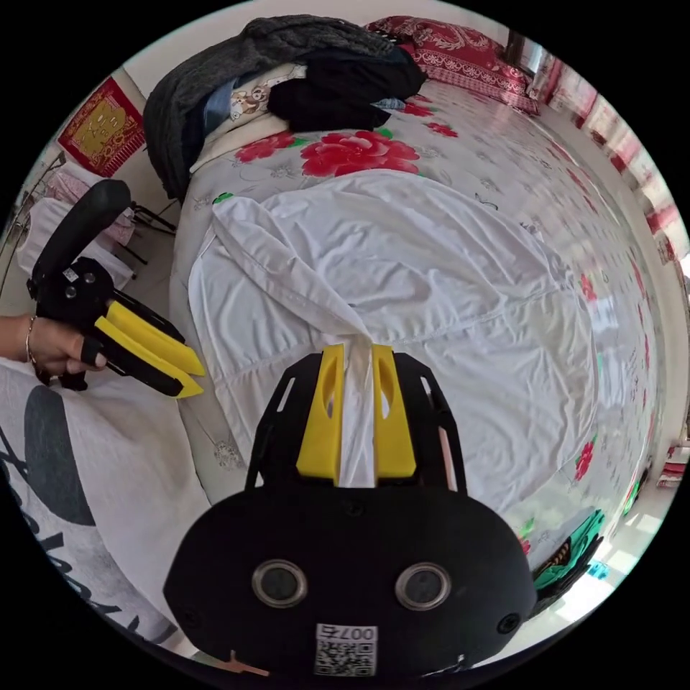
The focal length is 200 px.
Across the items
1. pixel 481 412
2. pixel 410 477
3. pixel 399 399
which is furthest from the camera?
pixel 481 412

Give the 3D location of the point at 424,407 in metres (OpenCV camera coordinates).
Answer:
(0.033, 0.022, 0.077)

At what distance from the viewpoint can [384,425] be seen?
7.2 cm

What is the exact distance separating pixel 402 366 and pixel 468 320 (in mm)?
145

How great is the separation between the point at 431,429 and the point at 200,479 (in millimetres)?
283

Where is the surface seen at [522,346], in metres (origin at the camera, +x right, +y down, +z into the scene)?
(0.218, -0.009, 0.189)

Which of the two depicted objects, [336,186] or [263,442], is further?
[336,186]

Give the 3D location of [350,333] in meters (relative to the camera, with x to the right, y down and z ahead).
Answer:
(0.007, -0.019, 0.188)

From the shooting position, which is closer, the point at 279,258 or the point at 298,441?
the point at 298,441

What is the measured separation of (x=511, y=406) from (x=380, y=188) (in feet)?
1.01

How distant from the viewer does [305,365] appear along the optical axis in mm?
100

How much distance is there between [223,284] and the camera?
210 millimetres

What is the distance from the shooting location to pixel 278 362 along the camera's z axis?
0.20 m

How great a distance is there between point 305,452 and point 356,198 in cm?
26.6

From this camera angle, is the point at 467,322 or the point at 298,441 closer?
the point at 298,441

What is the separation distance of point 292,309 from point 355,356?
80mm

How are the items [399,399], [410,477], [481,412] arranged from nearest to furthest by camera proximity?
[410,477]
[399,399]
[481,412]

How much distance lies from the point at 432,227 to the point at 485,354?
155mm

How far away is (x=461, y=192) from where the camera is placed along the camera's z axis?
222mm

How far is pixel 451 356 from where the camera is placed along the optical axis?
0.19 meters

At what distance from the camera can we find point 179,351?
166 mm

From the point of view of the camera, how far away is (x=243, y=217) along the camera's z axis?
0.22m

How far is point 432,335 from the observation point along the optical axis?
187 mm
